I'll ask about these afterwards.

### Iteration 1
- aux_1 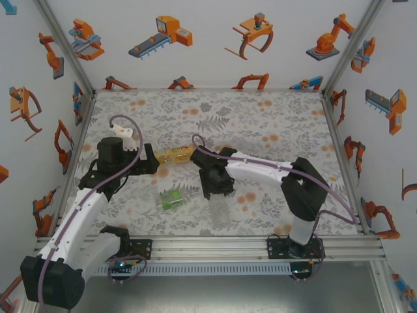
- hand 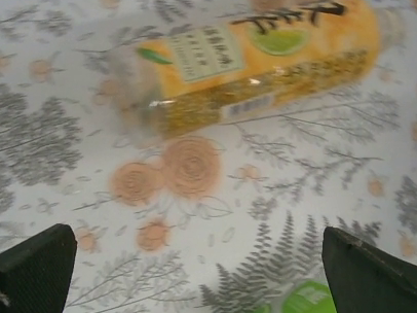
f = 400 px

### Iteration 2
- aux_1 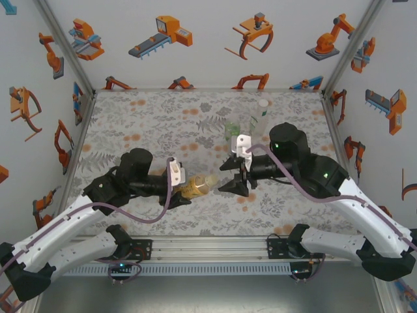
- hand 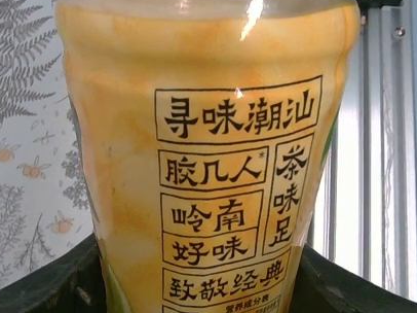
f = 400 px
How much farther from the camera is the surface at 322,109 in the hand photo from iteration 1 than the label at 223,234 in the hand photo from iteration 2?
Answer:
24.8 cm
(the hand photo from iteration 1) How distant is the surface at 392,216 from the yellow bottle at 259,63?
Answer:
18.3 cm
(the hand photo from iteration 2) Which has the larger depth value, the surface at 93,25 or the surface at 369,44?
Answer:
the surface at 369,44
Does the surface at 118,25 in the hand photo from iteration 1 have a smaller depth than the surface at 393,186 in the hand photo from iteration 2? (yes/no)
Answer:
yes
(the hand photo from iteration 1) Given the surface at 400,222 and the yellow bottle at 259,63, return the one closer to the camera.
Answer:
the yellow bottle at 259,63
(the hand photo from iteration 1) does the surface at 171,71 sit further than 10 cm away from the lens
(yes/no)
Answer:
yes
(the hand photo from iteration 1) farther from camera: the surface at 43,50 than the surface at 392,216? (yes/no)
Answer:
no
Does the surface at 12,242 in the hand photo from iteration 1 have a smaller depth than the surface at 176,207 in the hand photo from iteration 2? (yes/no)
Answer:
no
